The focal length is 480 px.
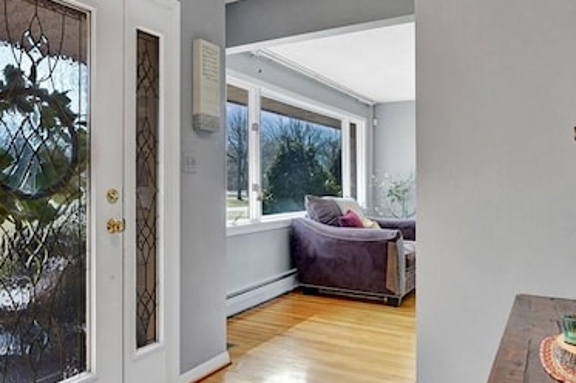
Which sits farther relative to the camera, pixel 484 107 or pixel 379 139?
pixel 379 139

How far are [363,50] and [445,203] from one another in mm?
2981

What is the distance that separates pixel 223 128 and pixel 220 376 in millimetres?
1507

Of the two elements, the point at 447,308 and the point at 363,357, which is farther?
the point at 363,357

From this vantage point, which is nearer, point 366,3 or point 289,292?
point 366,3

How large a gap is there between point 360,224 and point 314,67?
1791 mm

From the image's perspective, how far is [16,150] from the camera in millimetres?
1787

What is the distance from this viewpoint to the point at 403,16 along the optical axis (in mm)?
2956

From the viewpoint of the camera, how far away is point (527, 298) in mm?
1619

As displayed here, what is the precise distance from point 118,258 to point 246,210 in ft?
8.31

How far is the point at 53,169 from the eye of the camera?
75.8 inches

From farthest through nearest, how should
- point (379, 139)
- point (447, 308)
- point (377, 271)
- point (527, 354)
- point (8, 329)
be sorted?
point (379, 139) → point (377, 271) → point (447, 308) → point (8, 329) → point (527, 354)

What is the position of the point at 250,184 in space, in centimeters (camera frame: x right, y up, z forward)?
(-38, 7, 476)

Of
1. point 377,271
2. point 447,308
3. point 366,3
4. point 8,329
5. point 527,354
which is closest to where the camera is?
point 527,354

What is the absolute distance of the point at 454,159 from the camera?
209cm

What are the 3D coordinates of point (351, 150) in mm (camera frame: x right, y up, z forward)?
(914, 609, 7357)

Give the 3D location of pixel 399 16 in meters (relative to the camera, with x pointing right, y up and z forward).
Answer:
(0.65, 1.04, 2.97)

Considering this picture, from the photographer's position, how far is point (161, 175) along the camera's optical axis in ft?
8.30

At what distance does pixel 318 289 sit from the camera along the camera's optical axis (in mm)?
5020

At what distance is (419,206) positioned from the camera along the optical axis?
2.19 m

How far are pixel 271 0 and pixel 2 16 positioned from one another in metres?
2.00

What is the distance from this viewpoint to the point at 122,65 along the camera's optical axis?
2.24 meters

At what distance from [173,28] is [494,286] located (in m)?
2.01
